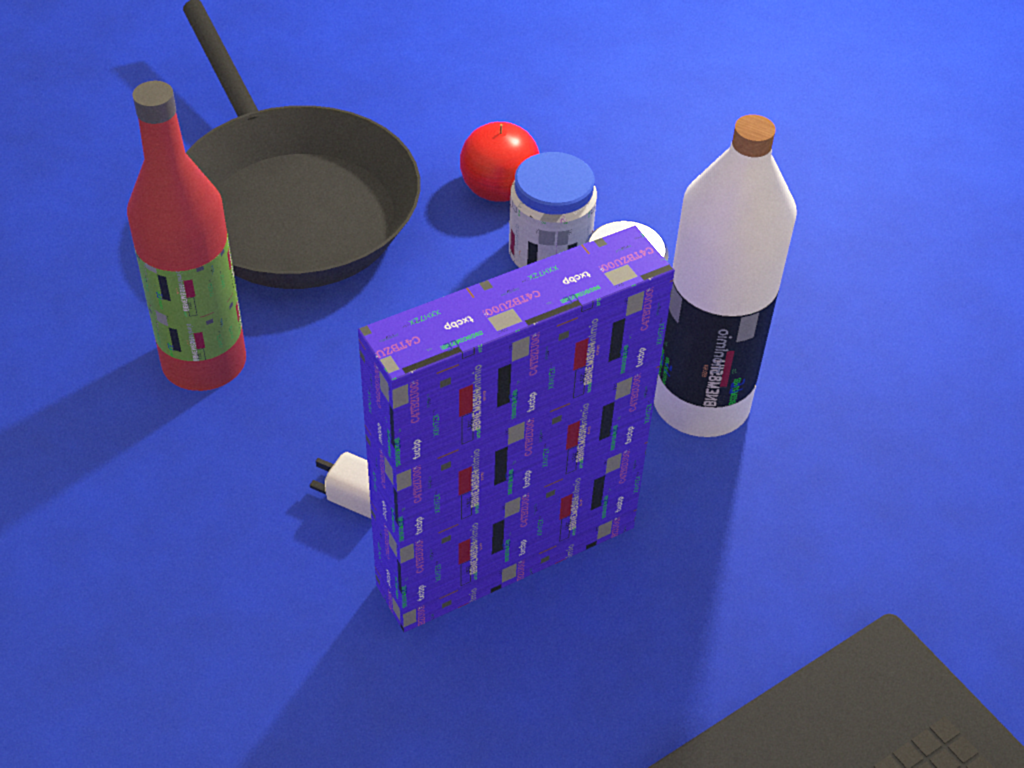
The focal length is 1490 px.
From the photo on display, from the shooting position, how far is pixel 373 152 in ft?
4.940

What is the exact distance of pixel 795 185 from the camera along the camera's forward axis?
152.5 cm

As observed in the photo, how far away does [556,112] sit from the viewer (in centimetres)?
158.9

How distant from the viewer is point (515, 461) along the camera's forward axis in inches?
42.42

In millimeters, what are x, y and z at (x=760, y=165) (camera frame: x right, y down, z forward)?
(184, -162, 1108)

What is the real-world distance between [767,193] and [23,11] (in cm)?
96.6

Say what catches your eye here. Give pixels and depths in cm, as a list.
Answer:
- pan [301,182]: 150.0 cm

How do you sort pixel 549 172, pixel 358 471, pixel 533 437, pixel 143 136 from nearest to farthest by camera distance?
pixel 533 437
pixel 143 136
pixel 358 471
pixel 549 172

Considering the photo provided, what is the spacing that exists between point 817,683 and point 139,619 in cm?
52.8

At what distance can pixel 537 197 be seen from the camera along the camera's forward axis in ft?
4.451

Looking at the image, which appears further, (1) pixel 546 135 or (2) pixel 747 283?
(1) pixel 546 135

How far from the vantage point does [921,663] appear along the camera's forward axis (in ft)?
3.782

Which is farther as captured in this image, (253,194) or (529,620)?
(253,194)

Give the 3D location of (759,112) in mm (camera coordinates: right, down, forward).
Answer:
(265, -291, 1599)

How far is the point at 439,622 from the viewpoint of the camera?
117.8 centimetres

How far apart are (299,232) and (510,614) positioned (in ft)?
1.551

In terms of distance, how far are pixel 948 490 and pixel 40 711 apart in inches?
29.90

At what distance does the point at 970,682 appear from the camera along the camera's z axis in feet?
3.796
